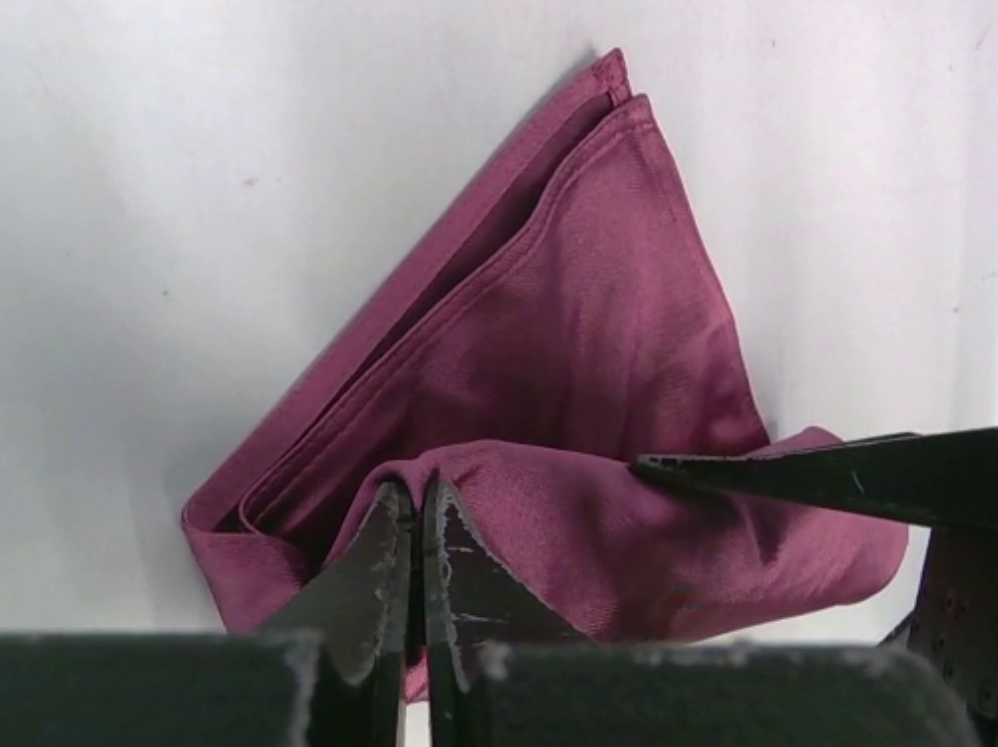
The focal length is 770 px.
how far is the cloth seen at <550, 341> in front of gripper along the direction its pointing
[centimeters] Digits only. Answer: 6.0
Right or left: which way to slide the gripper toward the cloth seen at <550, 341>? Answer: right
